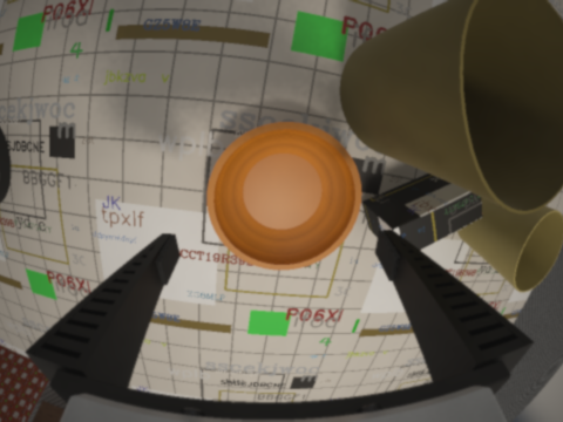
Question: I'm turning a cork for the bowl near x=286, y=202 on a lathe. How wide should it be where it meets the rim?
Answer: approx. 9.2 centimetres

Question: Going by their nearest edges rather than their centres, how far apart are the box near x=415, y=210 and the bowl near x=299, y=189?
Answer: approx. 1.2 centimetres

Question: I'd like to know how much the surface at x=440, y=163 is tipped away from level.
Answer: approx. 90°

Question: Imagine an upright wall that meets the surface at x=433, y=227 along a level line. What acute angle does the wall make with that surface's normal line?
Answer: approx. 0°

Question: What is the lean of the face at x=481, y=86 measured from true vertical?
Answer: approx. 0°

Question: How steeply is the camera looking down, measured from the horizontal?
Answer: approx. 69°

